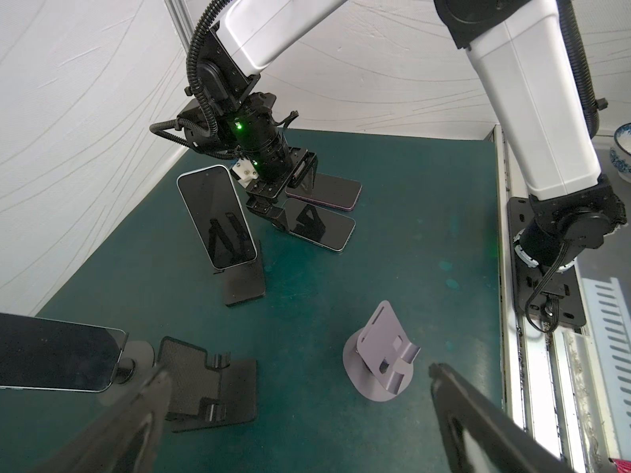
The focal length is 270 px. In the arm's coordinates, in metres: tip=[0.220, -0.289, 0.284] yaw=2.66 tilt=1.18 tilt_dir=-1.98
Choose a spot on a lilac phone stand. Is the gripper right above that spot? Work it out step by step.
Lilac phone stand: at (379, 355)
Spot straight below the gripper: (339, 443)
Offset right in the image ≈ 0.053 m
Offset up in the image ≈ 0.064 m
Image right, in the arm's axes = (cos(yaw), sin(yaw)) = (cos(2.66), sin(2.66)) = (-0.886, 0.463)
Image up, in the arm's axes = (-sin(yaw), cos(yaw)) = (-0.463, -0.886)
Move = offset right × image right + offset up × image up = 0.053 × (-0.886, 0.463) + 0.064 × (-0.463, -0.886) = (-0.077, -0.032) m
Goal = tip + move = (0.220, -0.289) + (-0.077, -0.032) = (0.143, -0.321) m
Length of the move = √((-0.077)² + (-0.032)²) = 0.083 m
Lined up (within 0.02 m)? 0.083 ≥ 0.02, so no
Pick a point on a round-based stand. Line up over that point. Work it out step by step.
Round-based stand: at (364, 380)
Spot straight below the gripper: (339, 443)
Offset right in the image ≈ 0.037 m
Offset up in the image ≈ 0.060 m
Image right, in the arm's axes = (cos(yaw), sin(yaw)) = (cos(2.66), sin(2.66)) = (-0.886, 0.463)
Image up, in the arm's axes = (-sin(yaw), cos(yaw)) = (-0.463, -0.886)
Move = offset right × image right + offset up × image up = 0.037 × (-0.886, 0.463) + 0.060 × (-0.463, -0.886) = (-0.061, -0.036) m
Goal = tip + move = (0.220, -0.289) + (-0.061, -0.036) = (0.159, -0.325) m
Length of the move = √((-0.061)² + (-0.036)²) = 0.071 m
Lined up already (within 0.02 m)? 0.071 ≥ 0.02, so no
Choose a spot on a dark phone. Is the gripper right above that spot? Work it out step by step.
Dark phone: at (16, 351)
Spot straight below the gripper: (339, 443)
Offset right in the image ≈ -0.345 m
Offset up in the image ≈ 0.075 m
Image right, in the arm's axes = (cos(yaw), sin(yaw)) = (cos(2.66), sin(2.66)) = (-0.886, 0.463)
Image up, in the arm's axes = (-sin(yaw), cos(yaw)) = (-0.463, -0.886)
Move = offset right × image right + offset up × image up = -0.345 × (-0.886, 0.463) + 0.075 × (-0.463, -0.886) = (0.271, -0.226) m
Goal = tip + move = (0.220, -0.289) + (0.271, -0.226) = (0.491, -0.515) m
Length of the move = √(0.271² + (-0.226)²) = 0.353 m
Lined up (within 0.02 m)? 0.353 ≥ 0.02, so no
